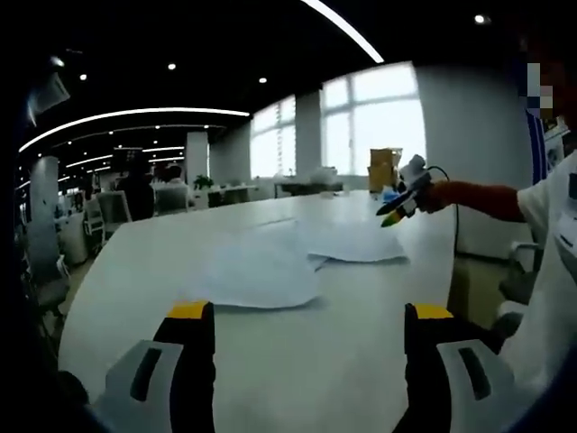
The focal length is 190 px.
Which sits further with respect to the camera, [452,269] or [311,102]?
[311,102]

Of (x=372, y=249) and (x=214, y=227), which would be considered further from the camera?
(x=214, y=227)

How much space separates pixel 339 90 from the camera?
268.7 centimetres

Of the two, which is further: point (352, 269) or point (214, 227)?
point (214, 227)

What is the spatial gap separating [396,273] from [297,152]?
138.90 inches

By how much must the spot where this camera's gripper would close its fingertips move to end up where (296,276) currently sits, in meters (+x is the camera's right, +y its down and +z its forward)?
(-0.012, 0.044, 0.166)

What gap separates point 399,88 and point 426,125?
0.687 meters

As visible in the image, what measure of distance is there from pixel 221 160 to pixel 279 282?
683.6cm

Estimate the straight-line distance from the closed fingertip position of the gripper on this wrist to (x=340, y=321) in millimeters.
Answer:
106

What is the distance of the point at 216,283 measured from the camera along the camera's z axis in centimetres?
25.6

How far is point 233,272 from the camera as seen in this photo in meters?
0.298

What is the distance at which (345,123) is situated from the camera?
2764 mm

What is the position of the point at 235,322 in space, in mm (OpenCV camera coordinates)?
(-82, 123, 186)

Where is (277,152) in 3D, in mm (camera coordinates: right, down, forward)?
(-627, -1426, 4001)

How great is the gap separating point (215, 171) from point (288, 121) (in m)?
4.087

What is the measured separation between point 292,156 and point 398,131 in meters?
2.142

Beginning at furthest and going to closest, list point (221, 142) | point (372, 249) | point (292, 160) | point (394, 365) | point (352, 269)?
point (221, 142) > point (292, 160) > point (372, 249) > point (352, 269) > point (394, 365)

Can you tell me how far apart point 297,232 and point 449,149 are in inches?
93.75

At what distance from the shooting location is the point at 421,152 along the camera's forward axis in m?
2.072

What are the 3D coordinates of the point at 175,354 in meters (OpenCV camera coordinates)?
(-0.131, 0.138, 0.117)

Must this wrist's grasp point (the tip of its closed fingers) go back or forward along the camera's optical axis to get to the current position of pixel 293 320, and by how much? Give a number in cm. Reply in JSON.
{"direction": "forward", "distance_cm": 7.3}

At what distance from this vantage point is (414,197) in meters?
0.429

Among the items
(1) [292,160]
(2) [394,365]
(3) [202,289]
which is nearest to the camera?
(2) [394,365]

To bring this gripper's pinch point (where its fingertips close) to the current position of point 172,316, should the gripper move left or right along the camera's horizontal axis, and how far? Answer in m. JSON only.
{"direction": "left", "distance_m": 0.072}

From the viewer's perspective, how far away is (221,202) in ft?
12.545

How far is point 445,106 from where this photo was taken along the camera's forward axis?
163.4cm

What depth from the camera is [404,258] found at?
0.346 m
